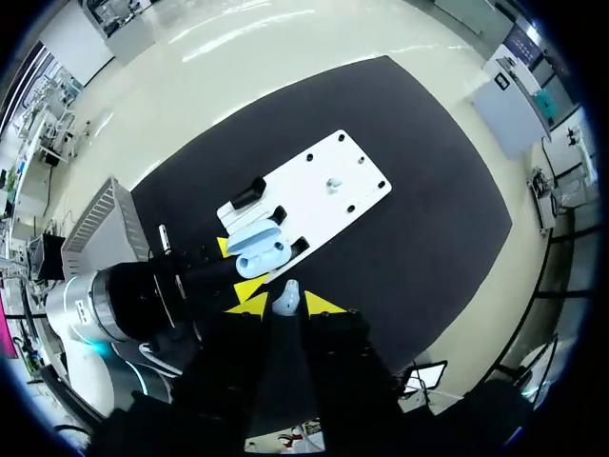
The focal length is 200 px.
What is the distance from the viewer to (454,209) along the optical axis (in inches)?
13.72

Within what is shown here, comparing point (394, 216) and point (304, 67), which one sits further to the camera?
point (304, 67)

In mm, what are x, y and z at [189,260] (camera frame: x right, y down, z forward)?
(-102, 38, 178)

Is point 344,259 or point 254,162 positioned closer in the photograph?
point 344,259

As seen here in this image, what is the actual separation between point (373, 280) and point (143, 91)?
88.6cm

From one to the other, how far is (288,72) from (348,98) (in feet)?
0.573

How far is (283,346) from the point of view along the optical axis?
0.310 metres

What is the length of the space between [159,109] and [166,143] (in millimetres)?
159

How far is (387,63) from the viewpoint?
43.2 cm

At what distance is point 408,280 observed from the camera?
327mm

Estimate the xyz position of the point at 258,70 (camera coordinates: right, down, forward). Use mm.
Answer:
(-94, -409, 425)

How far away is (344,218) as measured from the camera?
343mm

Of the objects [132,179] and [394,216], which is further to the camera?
[132,179]

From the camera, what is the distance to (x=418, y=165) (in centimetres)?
36.7

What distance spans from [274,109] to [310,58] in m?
0.239

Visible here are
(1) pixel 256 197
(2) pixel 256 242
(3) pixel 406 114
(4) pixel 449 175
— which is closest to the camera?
(2) pixel 256 242

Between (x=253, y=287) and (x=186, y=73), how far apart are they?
2.213 feet

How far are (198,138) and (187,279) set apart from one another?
0.340 metres

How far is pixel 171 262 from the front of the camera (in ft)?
0.558

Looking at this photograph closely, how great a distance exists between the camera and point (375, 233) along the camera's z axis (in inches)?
13.51

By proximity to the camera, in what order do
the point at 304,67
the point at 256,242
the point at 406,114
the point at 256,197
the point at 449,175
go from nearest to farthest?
the point at 256,242
the point at 256,197
the point at 449,175
the point at 406,114
the point at 304,67

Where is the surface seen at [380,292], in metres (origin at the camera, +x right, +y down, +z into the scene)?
(0.157, 0.127, 0.325)

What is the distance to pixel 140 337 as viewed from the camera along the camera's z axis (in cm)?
11.9
